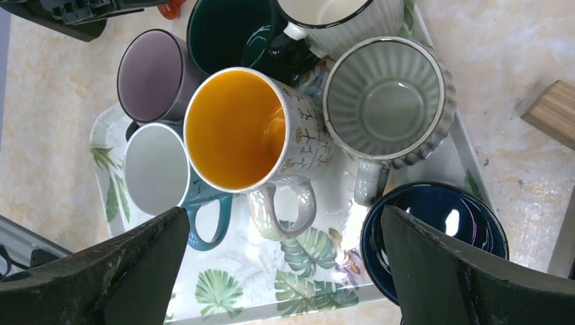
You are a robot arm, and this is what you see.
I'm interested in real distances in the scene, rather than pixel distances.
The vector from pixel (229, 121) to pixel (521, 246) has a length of 26.1 centimeters.
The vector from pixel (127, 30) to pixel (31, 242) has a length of 39.8 centimeters.
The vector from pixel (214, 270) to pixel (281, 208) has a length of 11.9 centimeters.
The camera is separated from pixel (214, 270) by 38.9 centimeters.
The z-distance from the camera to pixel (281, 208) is 34.9 centimeters.
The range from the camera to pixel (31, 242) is 56.2 centimeters.
